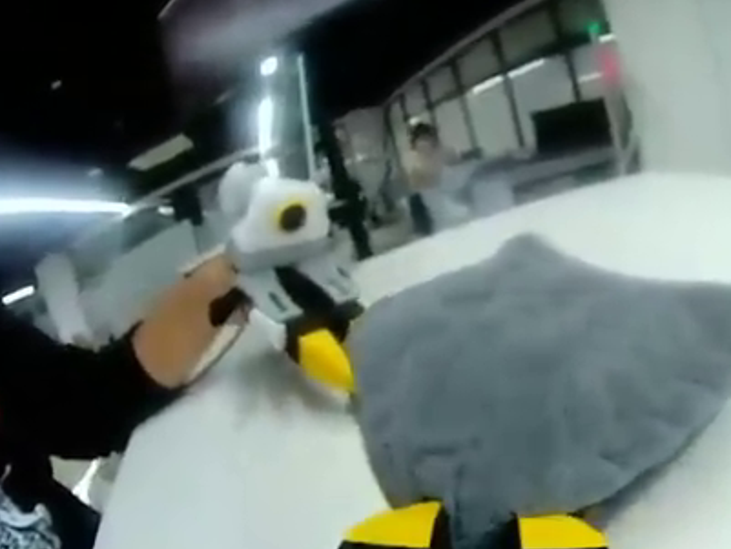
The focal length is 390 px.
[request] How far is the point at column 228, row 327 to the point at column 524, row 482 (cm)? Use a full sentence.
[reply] As the crow flies, the point at column 228, row 327 to the point at column 524, row 482 is 59.3 cm.
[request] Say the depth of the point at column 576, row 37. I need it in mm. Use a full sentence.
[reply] From the lens, the point at column 576, row 37 is about 2838 mm away.
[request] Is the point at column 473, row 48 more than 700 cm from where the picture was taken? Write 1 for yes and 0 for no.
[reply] 0
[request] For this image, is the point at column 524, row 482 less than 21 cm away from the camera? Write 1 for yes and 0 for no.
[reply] 1
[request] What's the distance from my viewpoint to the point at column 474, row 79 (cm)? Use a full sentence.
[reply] In this image, the depth of the point at column 474, row 79 is roughly 445.6 cm.
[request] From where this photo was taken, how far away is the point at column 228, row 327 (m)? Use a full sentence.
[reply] The distance between the lens and the point at column 228, row 327 is 0.616 m.
